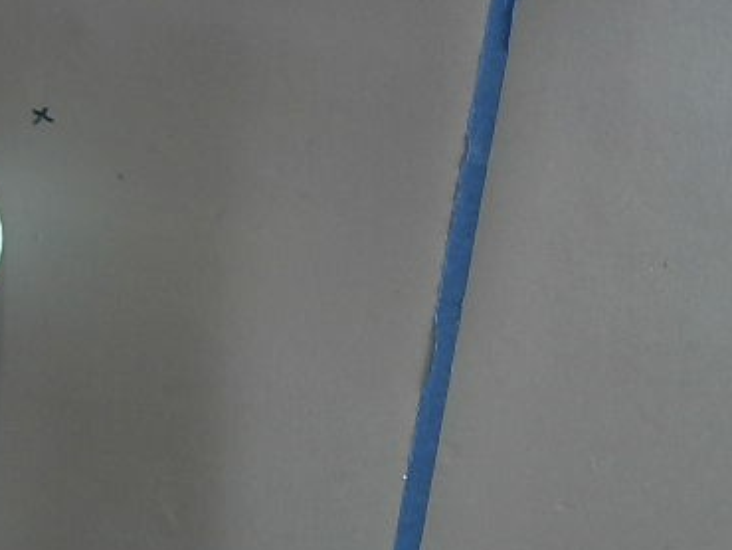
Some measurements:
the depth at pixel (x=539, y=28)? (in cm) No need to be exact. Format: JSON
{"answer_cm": 34}
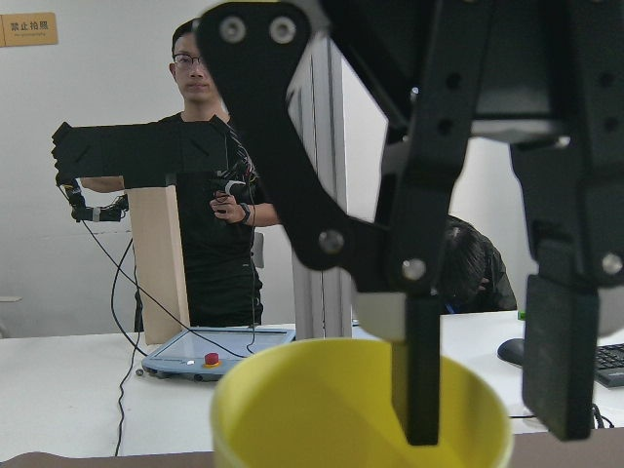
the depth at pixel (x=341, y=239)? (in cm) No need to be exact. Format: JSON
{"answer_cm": 12}
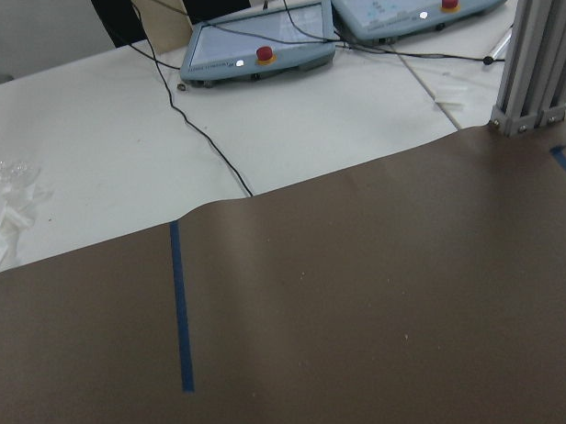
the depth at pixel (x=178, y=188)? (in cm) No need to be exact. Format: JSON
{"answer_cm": 66}
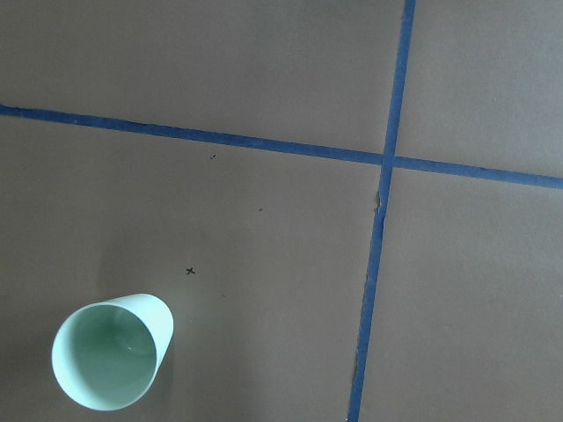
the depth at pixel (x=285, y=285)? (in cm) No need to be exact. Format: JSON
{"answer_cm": 37}
